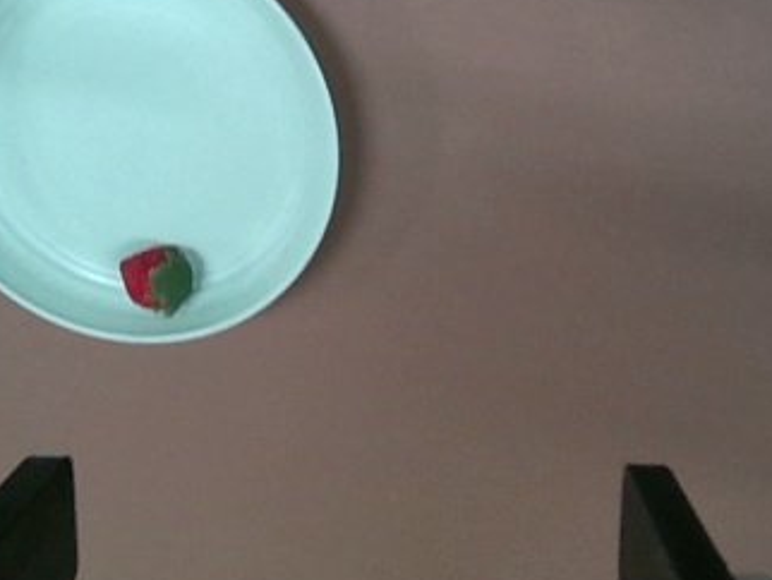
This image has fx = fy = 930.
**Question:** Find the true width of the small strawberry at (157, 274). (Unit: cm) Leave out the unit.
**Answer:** 3.1

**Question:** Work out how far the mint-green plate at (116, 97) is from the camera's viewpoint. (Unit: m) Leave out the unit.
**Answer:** 0.430

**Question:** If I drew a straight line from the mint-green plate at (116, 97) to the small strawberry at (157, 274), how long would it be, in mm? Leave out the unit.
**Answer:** 84

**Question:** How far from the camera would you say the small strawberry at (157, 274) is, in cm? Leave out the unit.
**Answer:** 43.2

